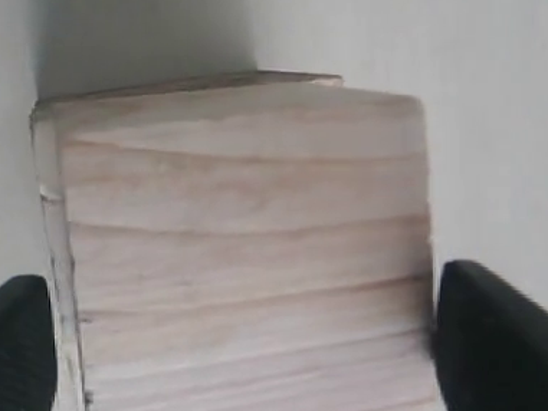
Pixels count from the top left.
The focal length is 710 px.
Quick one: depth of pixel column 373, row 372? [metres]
0.129

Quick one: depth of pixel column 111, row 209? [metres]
0.105

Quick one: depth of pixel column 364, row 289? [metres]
0.125

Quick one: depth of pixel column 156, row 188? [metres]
0.107

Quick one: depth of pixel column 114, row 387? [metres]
0.112

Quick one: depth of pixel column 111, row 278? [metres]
0.108

